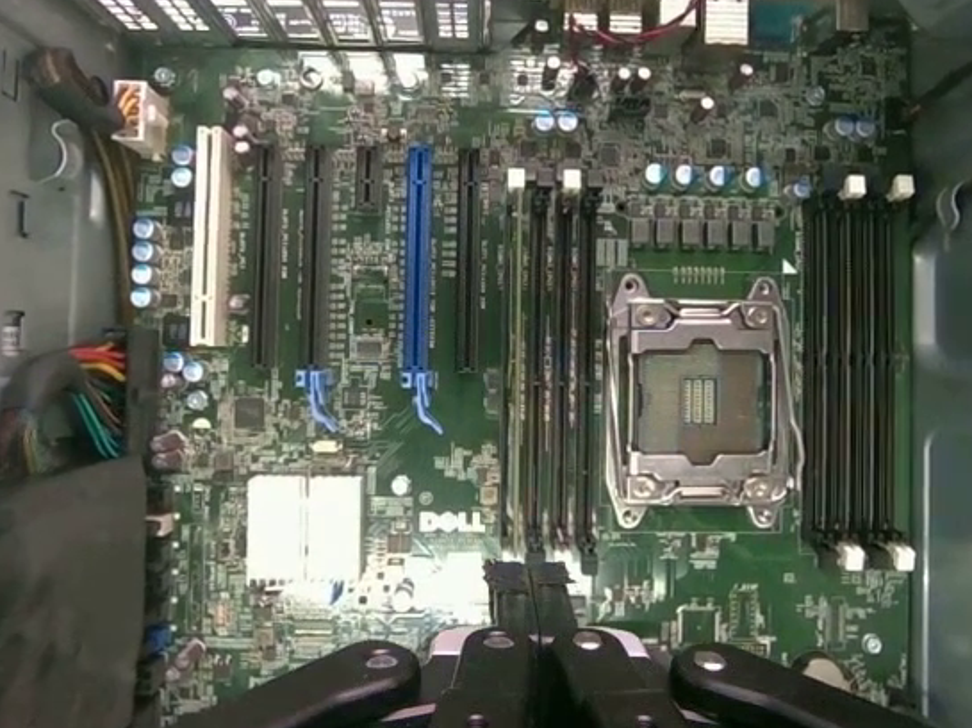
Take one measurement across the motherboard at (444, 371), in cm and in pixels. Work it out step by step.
Actual size ≈ 31.1 cm
Edge pixels: (162, 376), (908, 363)
Size in pixels = √((908 − 162)² + (376 − 363)²) = 746 px
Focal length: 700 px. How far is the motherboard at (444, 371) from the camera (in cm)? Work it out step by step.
Depth = focal length × actual size ÷ size in pixels = 700 × 31.1 ÷ 746 = 29.2 cm
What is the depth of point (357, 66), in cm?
29.7
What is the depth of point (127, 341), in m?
0.27
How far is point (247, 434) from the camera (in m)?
0.29
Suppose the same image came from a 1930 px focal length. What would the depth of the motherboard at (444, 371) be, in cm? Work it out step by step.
Depth = focal length × actual size ÷ size in pixels = 1930 × 31.1 ÷ 746 = 80.5 cm
